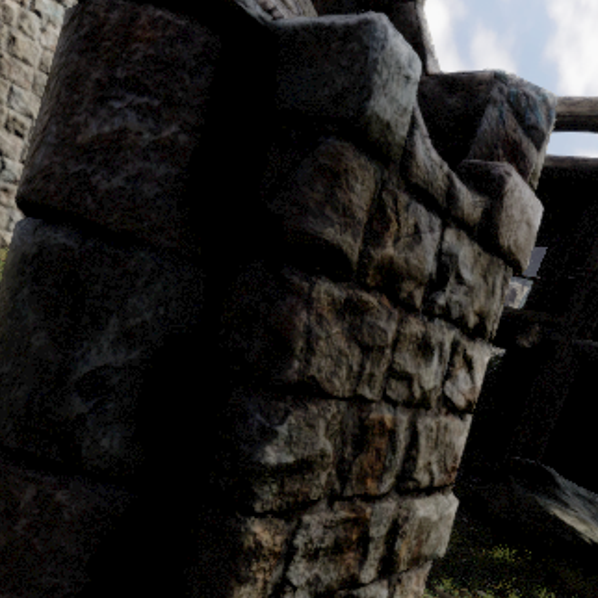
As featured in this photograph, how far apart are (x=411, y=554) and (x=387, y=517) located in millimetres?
278

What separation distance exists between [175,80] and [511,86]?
147 cm

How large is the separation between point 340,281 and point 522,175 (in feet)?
3.98

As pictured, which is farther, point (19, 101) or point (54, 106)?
point (19, 101)

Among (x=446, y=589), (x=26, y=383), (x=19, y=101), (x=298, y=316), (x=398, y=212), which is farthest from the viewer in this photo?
(x=19, y=101)

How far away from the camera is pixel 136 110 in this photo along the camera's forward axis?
167 cm

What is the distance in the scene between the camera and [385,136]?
5.22 ft

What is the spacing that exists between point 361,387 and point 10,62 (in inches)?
474

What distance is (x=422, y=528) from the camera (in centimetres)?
222

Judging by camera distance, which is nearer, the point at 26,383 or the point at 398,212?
the point at 26,383

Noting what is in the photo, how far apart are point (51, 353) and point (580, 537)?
5358 millimetres

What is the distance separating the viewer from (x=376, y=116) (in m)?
1.55

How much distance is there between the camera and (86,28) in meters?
1.76

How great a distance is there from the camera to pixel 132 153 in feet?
5.43

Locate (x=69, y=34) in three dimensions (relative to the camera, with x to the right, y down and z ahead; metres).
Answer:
(-0.58, -0.68, 1.86)

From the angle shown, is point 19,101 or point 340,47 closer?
point 340,47

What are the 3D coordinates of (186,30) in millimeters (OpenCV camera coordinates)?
(-257, -659, 1708)

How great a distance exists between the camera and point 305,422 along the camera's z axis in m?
1.61

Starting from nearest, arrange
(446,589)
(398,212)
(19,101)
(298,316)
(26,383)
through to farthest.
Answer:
1. (298,316)
2. (26,383)
3. (398,212)
4. (446,589)
5. (19,101)

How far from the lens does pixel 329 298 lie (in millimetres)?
1599

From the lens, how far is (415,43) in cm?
284

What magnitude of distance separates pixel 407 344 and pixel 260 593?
35.0 inches

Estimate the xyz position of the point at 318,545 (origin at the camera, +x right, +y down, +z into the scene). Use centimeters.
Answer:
(7, 76, 176)
